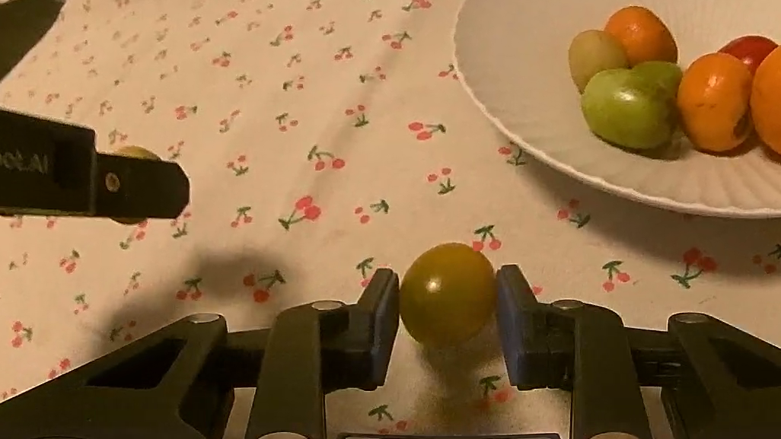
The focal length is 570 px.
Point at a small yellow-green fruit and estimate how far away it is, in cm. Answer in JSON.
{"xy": [447, 292], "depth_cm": 13.3}
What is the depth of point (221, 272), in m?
0.211
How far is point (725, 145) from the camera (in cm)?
19.2
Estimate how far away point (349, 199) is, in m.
0.233
